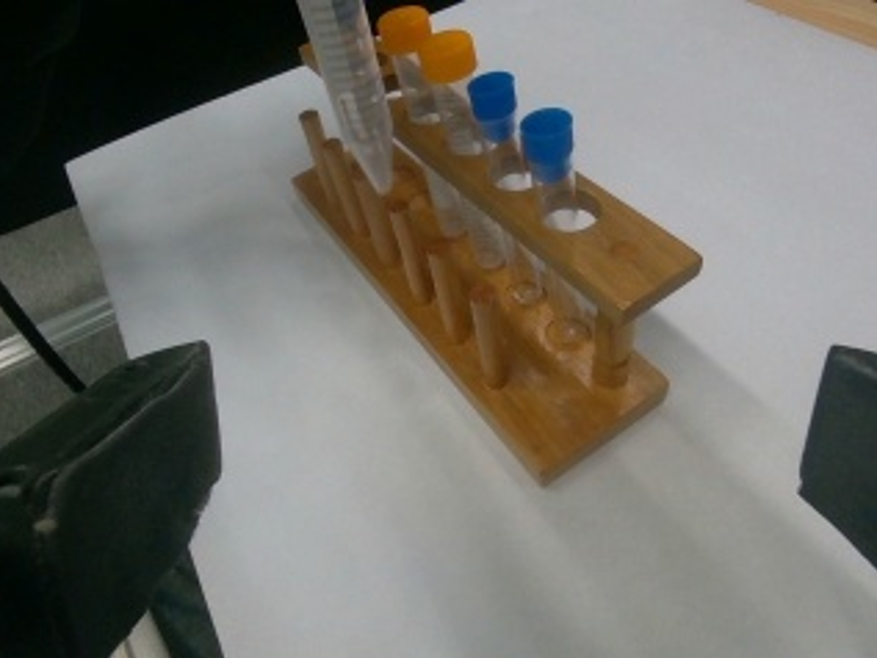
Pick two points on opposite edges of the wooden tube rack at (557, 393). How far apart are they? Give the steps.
Real size ~ 17.3 cm
Edges: (394, 102), (650, 407)
Size in the image = sqrt((650 - 394)**2 + (407 - 102)**2) = 398 px
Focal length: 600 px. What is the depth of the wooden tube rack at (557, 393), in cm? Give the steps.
Depth = focal length * real size / size in the image = 600 * 17.3 / 398 = 26.1 cm
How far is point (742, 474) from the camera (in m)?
0.232
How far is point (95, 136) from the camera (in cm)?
108.4
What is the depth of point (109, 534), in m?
0.064
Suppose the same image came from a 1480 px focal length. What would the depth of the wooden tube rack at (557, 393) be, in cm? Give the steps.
Depth = focal length * real size / size in the image = 1480 * 17.3 / 398 = 64.3 cm
